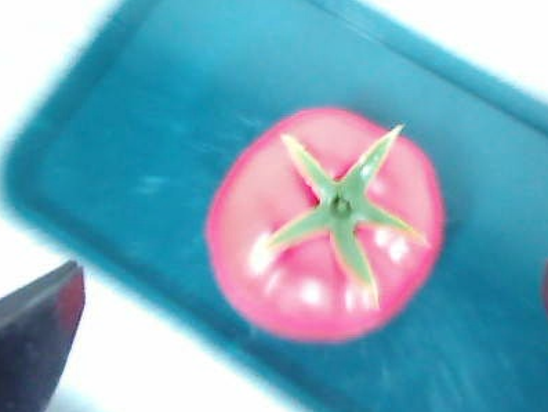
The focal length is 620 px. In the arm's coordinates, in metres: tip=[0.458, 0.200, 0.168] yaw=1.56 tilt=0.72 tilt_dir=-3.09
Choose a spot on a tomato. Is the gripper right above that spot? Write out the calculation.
Tomato: at (326, 224)
Spot straight below the gripper: (327, 307)
Offset right in the picture ≈ 0.000 m
Offset up in the picture ≈ 0.023 m
Picture right, in the arm's axes = (cos(yaw), sin(yaw)) = (cos(1.56), sin(1.56)) = (0.011, 1.000)
Picture up, in the arm's axes = (-sin(yaw), cos(yaw)) = (-1.000, 0.011)
Move = offset right × picture right + offset up × picture up = 0.000 × (0.011, 1.000) + 0.023 × (-1.000, 0.011) = (-0.023, 0.000) m
Target = tip + move = (0.458, 0.200) + (-0.023, 0.000) = (0.435, 0.200) m
Distance to move = √((-0.023)² + 0.000²) = 0.023 m
Lined up (within 0.02 m)? 0.023 ≥ 0.02, so no
